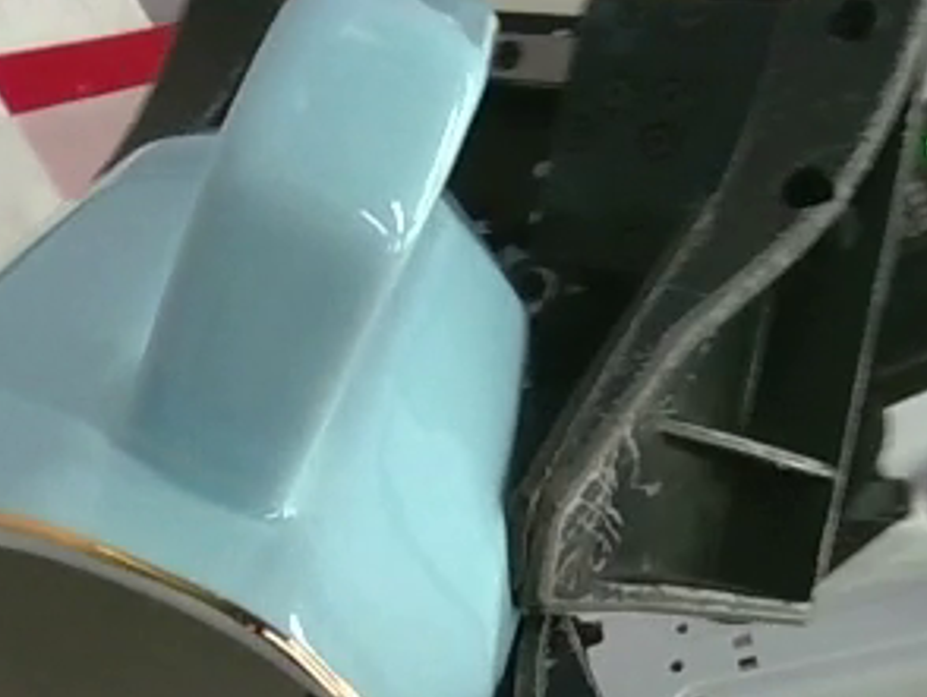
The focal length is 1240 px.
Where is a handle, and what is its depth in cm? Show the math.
Pixel: (351, 111)
Endpoints: (206, 184), (404, 266)
Size in the image = sqrt((404 - 206)^2 + (266 - 184)^2) = 214 px
Physical size: about 1.8 cm
Depth = focal length * physical size / size in the image = 1240 * 1.8 / 214 = 10.4 cm
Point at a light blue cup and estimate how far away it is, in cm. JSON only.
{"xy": [171, 493], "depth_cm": 10.7}
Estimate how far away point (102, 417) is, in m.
0.110
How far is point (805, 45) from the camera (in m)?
0.184
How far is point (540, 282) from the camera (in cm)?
19.8
